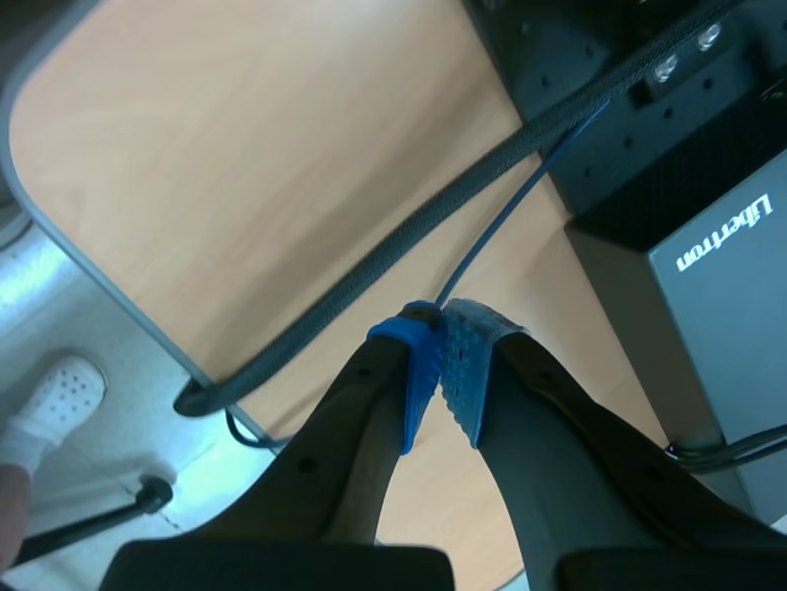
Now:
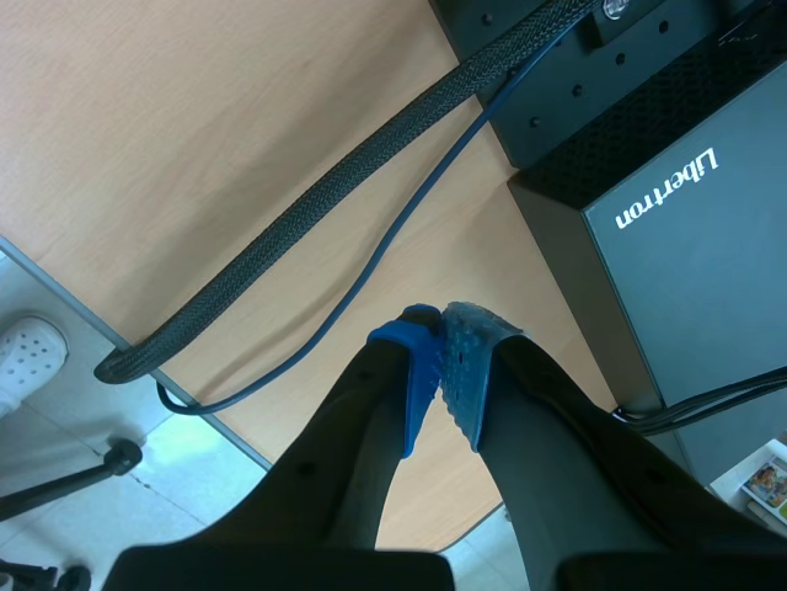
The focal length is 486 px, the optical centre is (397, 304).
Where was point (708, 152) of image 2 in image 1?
[763, 198]
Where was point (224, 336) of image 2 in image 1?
[297, 373]
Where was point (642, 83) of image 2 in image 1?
[689, 134]
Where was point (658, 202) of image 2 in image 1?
[716, 245]
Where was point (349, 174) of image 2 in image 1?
[424, 221]
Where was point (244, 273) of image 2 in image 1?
[324, 314]
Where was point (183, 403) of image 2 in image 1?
[255, 437]
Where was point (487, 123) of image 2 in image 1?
[546, 174]
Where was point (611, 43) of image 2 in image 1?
[660, 100]
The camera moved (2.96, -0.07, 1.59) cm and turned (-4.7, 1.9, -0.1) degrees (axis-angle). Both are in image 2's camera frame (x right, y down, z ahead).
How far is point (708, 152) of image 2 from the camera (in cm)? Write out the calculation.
In image 1: (763, 198)
Lens distortion: small
With the camera's turn undone = (763, 198) rotated by (4.7, -1.9, 0.1) degrees = (746, 159)
Shift in x = 746 - 708 = 38 px
Pixels from centre = 746 - 397 = 349 px
Depth = (focal length * move right - pixels from centre * move ahead) / shift = (486 * 2.96 - 349 * 1.59) / 38 = (1438.56 - 554.91) / 38 = 883.65 / 38 = 23.3 cm
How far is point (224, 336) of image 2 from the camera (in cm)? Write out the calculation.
In image 1: (297, 373)
Lens distortion: small
With the camera's turn undone = (297, 373) rotated by (4.7, -1.9, 0.1) degrees = (281, 333)
Shift in x = 281 - 224 = 57 px
Pixels from centre = 281 - 397 = -116 px
Depth = (focal length * move right - pixels from centre * move ahead) / shift = (486 * 2.96 - (-116) * 1.59) / 57 = (1438.56 - (-184.44)) / 57 = 1623 / 57 = 28.5 cm
